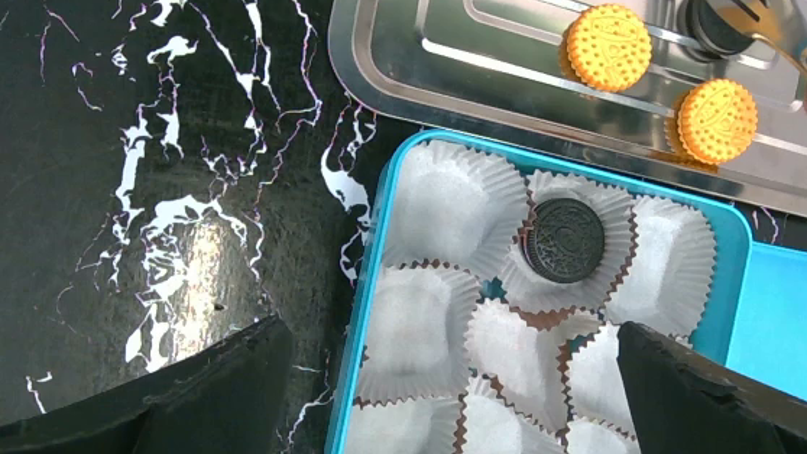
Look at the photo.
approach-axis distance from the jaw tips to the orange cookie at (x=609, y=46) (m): 0.206
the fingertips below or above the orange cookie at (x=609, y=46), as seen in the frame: below
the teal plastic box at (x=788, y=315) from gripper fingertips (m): 0.291
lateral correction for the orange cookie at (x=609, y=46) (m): 0.079 to the right
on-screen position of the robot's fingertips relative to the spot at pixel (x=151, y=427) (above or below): above
